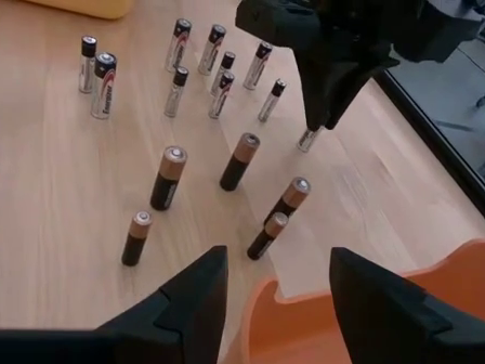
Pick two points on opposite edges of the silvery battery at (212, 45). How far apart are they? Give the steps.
Physical size ≈ 4.9 cm
Edges: (202, 74), (220, 25)
Size in the image = sqrt((220 - 202)^2 + (74 - 25)^2) = 52 px
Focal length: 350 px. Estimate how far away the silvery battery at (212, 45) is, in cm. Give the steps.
Depth = focal length * physical size / size in the image = 350 * 4.9 / 52 = 33.0 cm
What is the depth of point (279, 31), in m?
0.21
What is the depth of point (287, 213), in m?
0.23
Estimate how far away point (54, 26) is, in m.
0.30
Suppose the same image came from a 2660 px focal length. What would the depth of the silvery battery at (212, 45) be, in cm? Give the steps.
Depth = focal length * physical size / size in the image = 2660 * 4.9 / 52 = 250.7 cm
